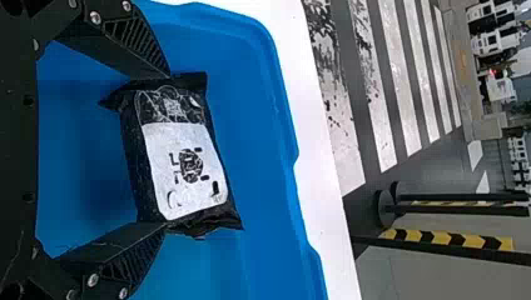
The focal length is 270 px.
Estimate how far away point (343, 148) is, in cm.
195.0
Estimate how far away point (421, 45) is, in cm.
383.9
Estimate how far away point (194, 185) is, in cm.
19.4
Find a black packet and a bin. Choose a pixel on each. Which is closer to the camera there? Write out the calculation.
Black packet: pixel (179, 180), depth ≈ 18.6 cm
Bin: pixel (257, 263), depth ≈ 25.3 cm
Depths: 18.6 < 25.3
Closer to the camera: black packet
